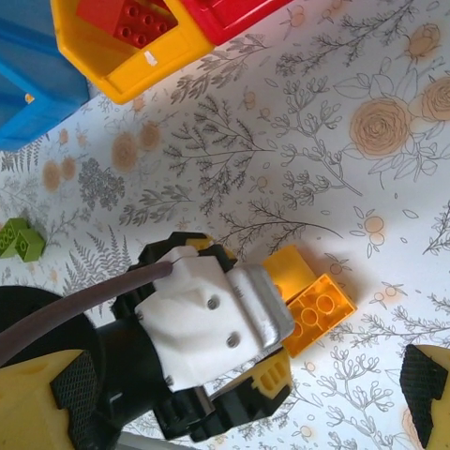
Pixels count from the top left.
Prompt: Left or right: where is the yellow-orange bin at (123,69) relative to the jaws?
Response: left

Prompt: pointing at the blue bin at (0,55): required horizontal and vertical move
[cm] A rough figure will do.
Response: left: 22cm and up: 7cm

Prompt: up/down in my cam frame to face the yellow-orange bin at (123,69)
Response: up

